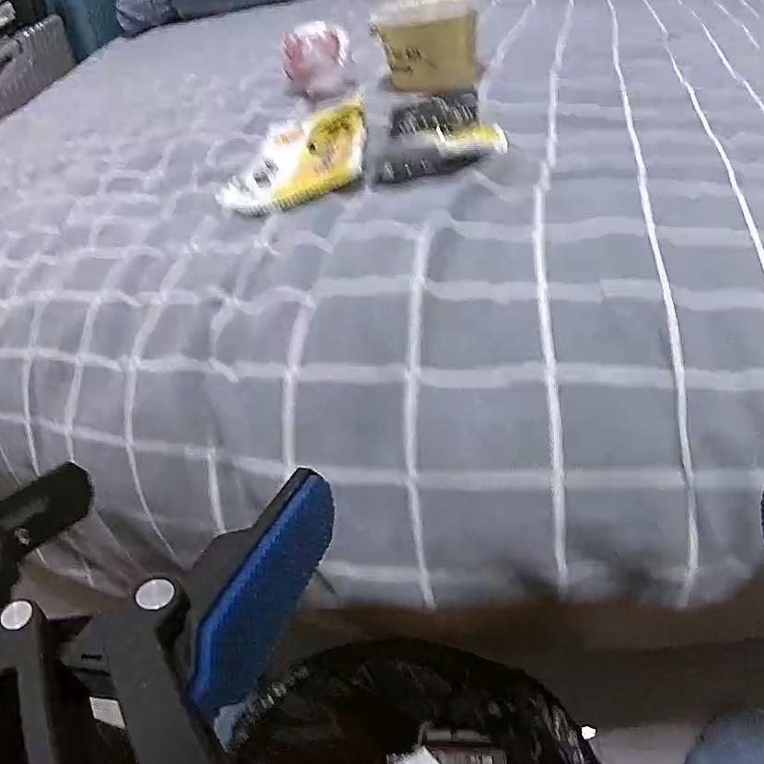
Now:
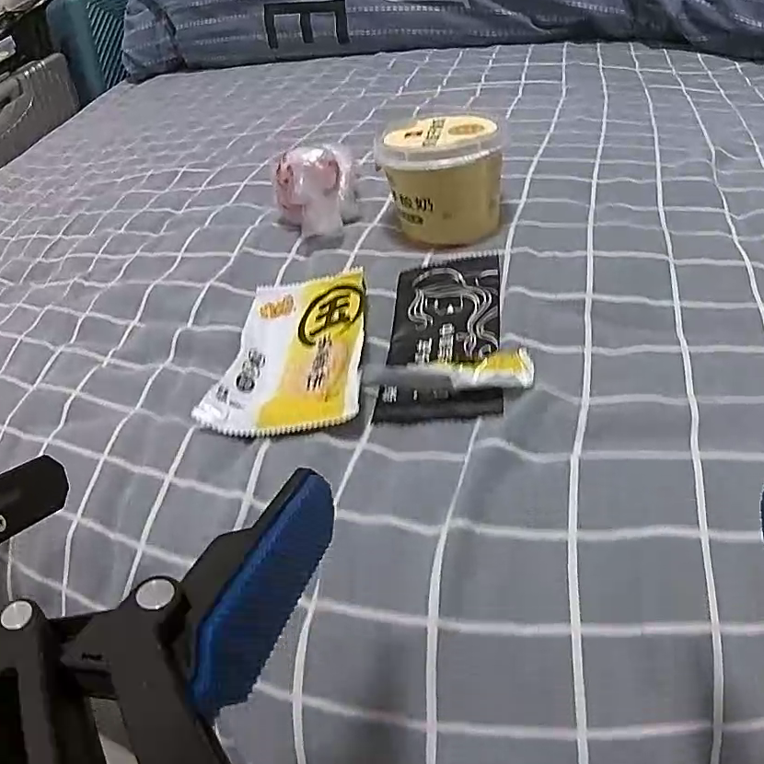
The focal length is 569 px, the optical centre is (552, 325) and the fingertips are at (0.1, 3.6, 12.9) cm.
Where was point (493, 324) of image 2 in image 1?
[473, 120]
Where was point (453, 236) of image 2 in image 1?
[438, 83]
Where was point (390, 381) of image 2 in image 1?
[386, 158]
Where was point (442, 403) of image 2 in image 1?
[431, 174]
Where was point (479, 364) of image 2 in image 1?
[460, 133]
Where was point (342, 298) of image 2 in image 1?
[345, 116]
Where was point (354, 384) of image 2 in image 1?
[357, 162]
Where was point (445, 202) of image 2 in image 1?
[431, 52]
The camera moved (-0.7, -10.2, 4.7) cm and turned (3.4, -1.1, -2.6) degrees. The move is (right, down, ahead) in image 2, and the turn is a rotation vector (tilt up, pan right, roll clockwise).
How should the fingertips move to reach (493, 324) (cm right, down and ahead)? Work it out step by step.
Match in image 1: (473, 120)
Lens distortion: small
Without the rotation = (473, 120) rotated by (-3.4, 1.1, 2.6) degrees = (494, 155)
Disparity in y = 155 − 324 = -169 px
Pixels from centre = 155 − 325 = -170 px
Depth = (focal length × move down − pixels from centre × move ahead) / disparity = (569 × (-10.2) − (-170) × 4.7) / (-169) = (-5803.8 − (-799)) / (-169) = -5004.8 / (-169) = 29.6 cm
Right of the camera = (x − centre x) × depth / focal length = (493 − 552) × 29.6 / 569 = -3.1 cm
Down from the camera = (y − centre y) × depth / focal length = (324 − 325) × 29.6 / 569 = -0.1 cm
From the fingertips = (right, down, depth) − fingertips = (-3.1, -0.1, 29.6) − (0.1, 3.6, 12.9) = (-3.2, -3.7, 16.7) cm
Between the fingers? no
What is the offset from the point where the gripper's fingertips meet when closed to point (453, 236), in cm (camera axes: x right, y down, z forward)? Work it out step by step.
Match in image 1: (438, 83)
Lens distortion: too large to triangulate
Estimated depth ≈ 34.2 cm
Right of the camera ≈ -6.1 cm
Down from the camera ≈ -5.5 cm
From the fingertips = (right, down, depth) − fingertips = (-6.1, -5.5, 34.2) − (0.1, 3.6, 12.9) = (-6.2, -9.1, 21.3) cm
Between the fingers? no
